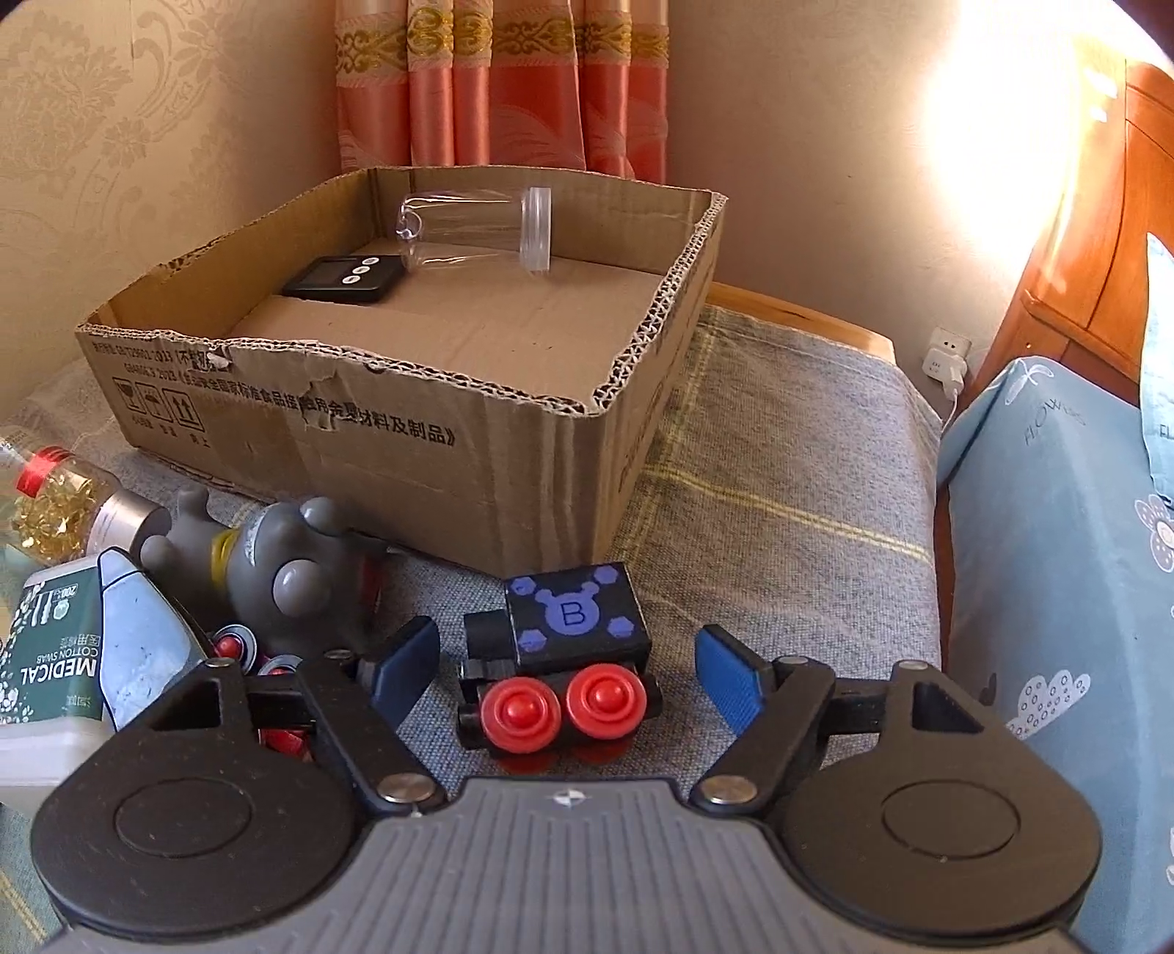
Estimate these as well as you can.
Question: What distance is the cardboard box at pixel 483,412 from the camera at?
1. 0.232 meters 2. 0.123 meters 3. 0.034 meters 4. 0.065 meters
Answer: 2.

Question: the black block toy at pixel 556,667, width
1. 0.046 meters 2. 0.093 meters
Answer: 1.

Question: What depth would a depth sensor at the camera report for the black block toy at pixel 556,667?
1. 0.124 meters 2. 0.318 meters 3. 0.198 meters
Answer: 1.

